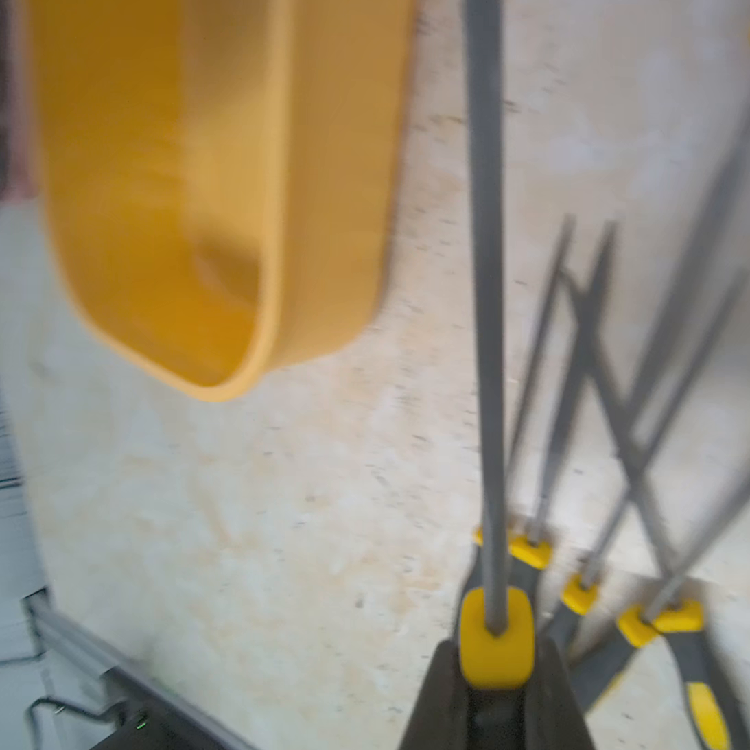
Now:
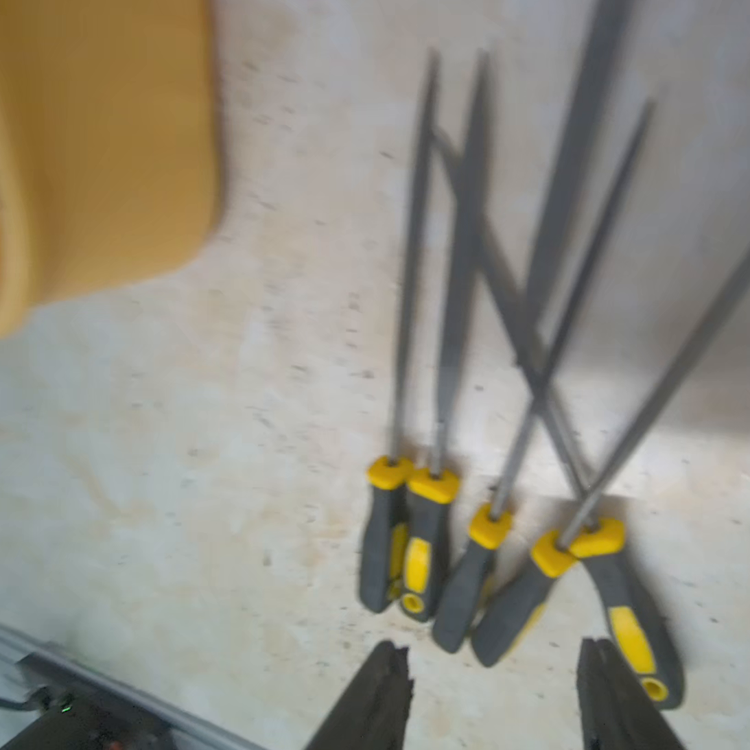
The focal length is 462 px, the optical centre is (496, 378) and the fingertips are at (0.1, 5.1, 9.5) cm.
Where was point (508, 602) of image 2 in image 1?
[589, 668]
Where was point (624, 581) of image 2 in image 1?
[703, 660]
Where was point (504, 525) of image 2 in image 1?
[591, 594]
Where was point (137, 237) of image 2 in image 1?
[326, 331]
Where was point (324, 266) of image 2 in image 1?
[455, 360]
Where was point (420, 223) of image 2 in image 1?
[544, 336]
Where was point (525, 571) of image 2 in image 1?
[608, 639]
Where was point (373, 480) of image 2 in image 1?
[478, 544]
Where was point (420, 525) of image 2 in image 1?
[516, 586]
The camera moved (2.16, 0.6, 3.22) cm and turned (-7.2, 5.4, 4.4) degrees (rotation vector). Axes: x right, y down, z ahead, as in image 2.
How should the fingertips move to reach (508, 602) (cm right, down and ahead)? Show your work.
In image 1: (589, 668)
Lens distortion: small
With the camera's turn undone = (589, 668) rotated by (7.2, -5.4, -4.4) degrees = (558, 583)
Parallax in x = 558 - 508 = 50 px
Pixels from centre = 558 - 496 = 62 px
Depth = (focal length · move right - pixels from centre · move ahead) / parallax = (462 · 2.16 - 62 · 3.22) / 50 = (997.92 - 199.64) / 50 = 798.28 / 50 = 16.0 cm
Right of the camera ≈ 0.4 cm
Down from the camera ≈ 7.2 cm
From the fingertips = (right, down, depth) - fingertips = (0.4, 7.2, 16.0) - (0.1, 5.1, 9.5) = (0.3, 2.1, 6.5) cm
Between the fingers? no
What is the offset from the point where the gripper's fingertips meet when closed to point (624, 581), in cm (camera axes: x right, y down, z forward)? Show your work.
In image 1: (703, 660)
Lens distortion: small
With the camera's turn undone = (703, 660) rotated by (7.2, -5.4, -4.4) degrees = (659, 564)
Parallax in x = 659 - 624 = 35 px
Pixels from centre = 659 - 496 = 163 px
Depth = (focal length · move right - pixels from centre · move ahead) / parallax = (462 · 2.16 - 163 · 3.22) / 35 = (997.92 - 524.86) / 35 = 473.06 / 35 = 13.5 cm
Right of the camera ≈ 3.7 cm
Down from the camera ≈ 5.5 cm
From the fingertips = (right, down, depth) - fingertips = (3.7, 5.5, 13.5) - (0.1, 5.1, 9.5) = (3.6, 0.4, 4.0) cm
Between the fingers? no
